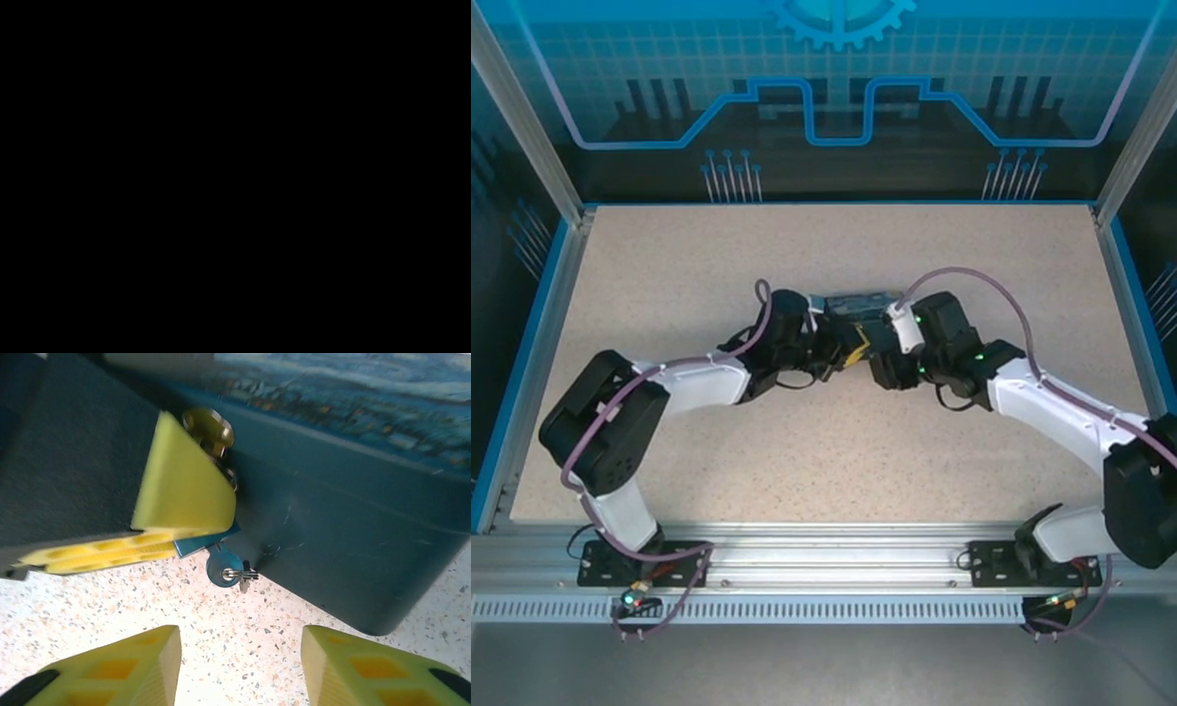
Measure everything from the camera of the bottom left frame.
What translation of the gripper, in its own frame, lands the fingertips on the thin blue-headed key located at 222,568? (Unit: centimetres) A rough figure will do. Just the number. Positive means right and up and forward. (-1, 1, 2)
